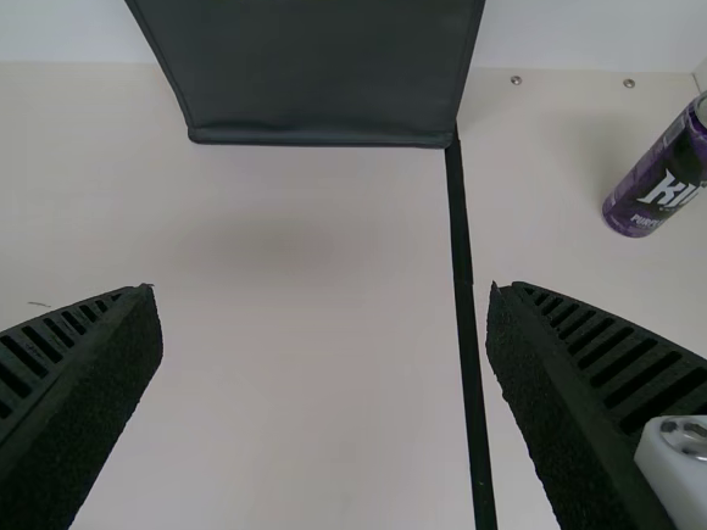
Q1. Tell me the distance between the camera and the spot at pixel (638, 395). Report lengths in cm.
A1. Depth: 7.4 centimeters.

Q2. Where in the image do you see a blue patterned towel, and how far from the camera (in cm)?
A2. This photo doesn't show any blue patterned towel.

